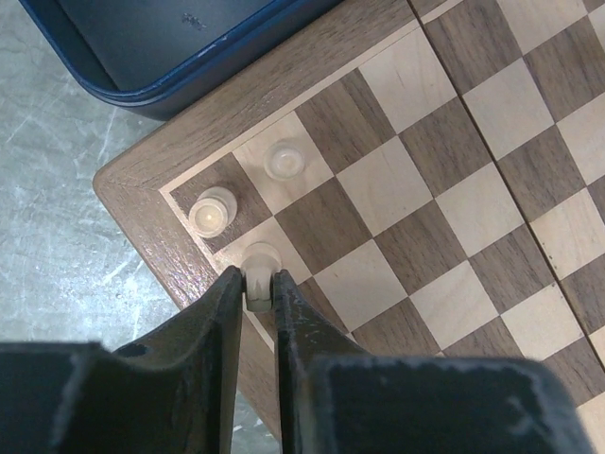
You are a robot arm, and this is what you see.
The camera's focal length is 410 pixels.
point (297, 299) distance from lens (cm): 11.3
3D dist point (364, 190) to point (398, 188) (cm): 1.4
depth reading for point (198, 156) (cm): 15.9
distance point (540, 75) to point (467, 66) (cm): 3.0
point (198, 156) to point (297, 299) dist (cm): 7.8
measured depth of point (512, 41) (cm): 16.6
